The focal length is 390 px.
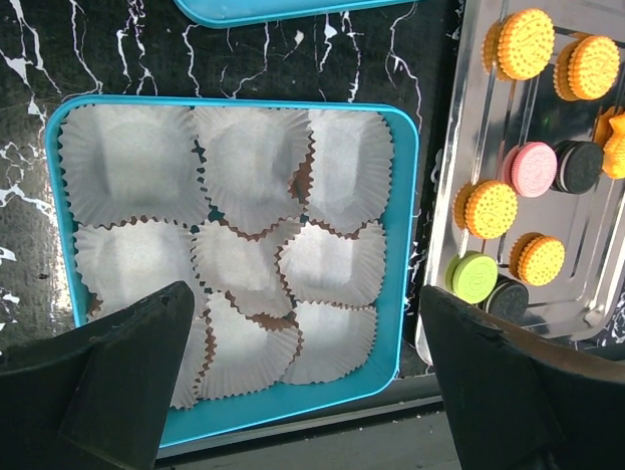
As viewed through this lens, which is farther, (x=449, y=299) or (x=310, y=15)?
(x=310, y=15)

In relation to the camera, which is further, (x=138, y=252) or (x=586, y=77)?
(x=586, y=77)

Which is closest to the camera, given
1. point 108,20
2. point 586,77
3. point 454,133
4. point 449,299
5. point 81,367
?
point 81,367

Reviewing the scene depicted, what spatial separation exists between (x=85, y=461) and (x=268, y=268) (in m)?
0.17

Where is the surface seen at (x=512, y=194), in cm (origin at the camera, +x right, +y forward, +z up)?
(16.2, 31.6, 3.3)

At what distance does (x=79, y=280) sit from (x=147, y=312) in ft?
0.34

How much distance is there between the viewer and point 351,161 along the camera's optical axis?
264 millimetres

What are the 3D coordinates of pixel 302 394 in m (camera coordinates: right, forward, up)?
(-0.007, 0.259, -0.106)

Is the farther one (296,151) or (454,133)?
(454,133)

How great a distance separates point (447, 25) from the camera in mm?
272

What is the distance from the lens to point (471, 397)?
10.3 cm

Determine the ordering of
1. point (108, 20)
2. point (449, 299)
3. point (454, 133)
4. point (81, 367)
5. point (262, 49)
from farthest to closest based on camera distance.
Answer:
1. point (454, 133)
2. point (262, 49)
3. point (108, 20)
4. point (449, 299)
5. point (81, 367)

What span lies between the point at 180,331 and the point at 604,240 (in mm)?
433

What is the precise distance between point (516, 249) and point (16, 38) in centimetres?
38.3

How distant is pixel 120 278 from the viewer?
0.21 m

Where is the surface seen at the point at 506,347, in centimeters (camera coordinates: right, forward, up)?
(4.3, 8.6, -2.5)

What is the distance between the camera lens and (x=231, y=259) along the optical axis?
0.23 m

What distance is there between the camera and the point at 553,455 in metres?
0.07

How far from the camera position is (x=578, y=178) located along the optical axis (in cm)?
33.8

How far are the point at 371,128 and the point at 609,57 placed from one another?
0.23 m

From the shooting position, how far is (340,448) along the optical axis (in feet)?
1.11

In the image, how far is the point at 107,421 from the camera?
8.5 centimetres

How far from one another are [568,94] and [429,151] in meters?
0.14
